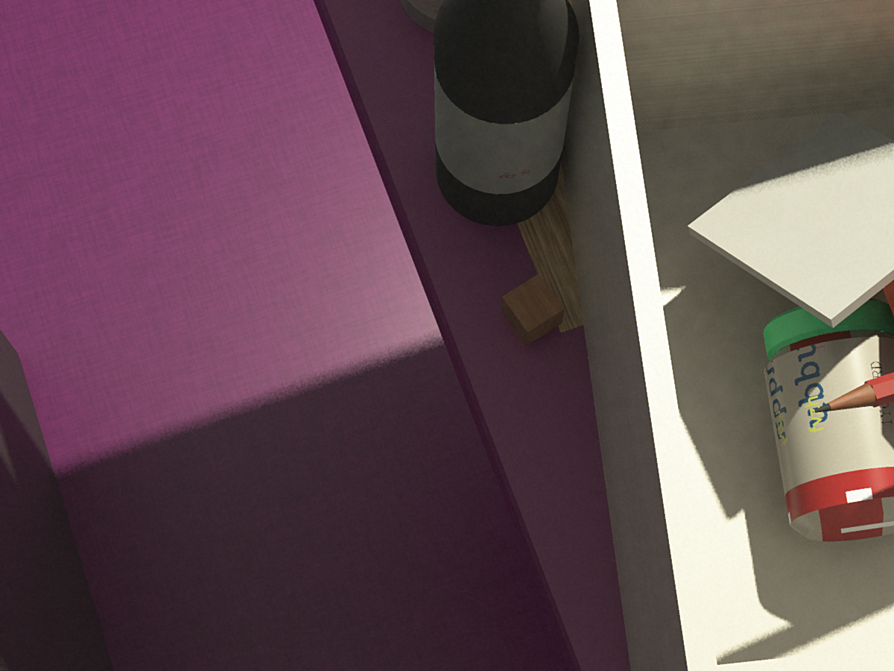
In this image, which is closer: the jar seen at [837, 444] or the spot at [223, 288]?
the jar seen at [837, 444]
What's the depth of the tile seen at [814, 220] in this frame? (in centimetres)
76.8 cm
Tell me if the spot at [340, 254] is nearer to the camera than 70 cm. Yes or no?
no
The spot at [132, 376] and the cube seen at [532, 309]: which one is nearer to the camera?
the cube seen at [532, 309]
